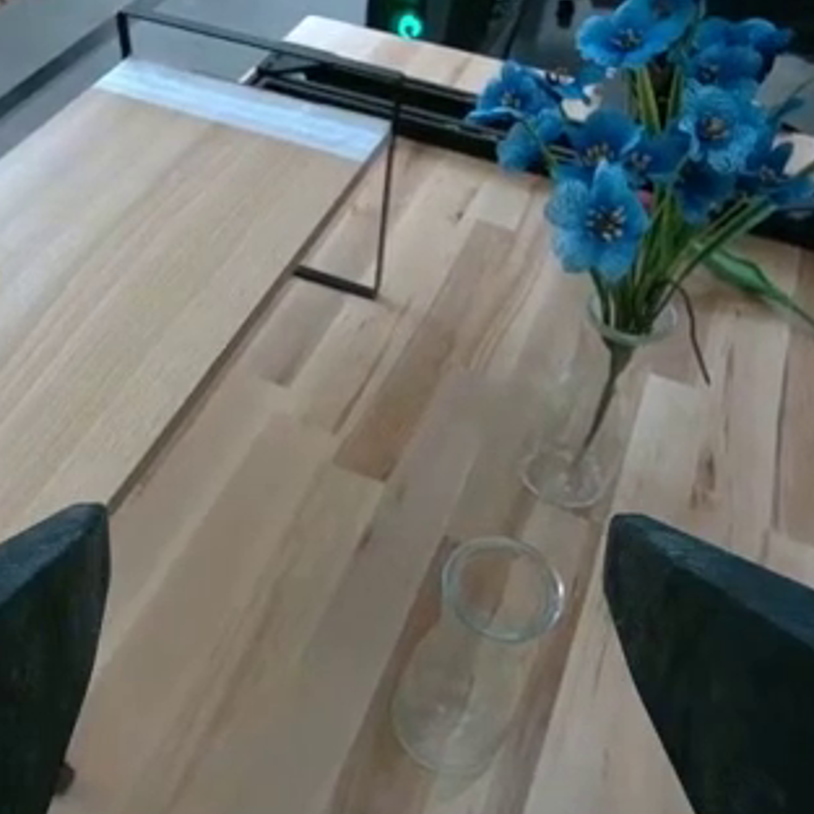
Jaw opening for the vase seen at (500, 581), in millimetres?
About 56 millimetres

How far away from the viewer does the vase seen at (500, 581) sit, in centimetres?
About 36.0 centimetres

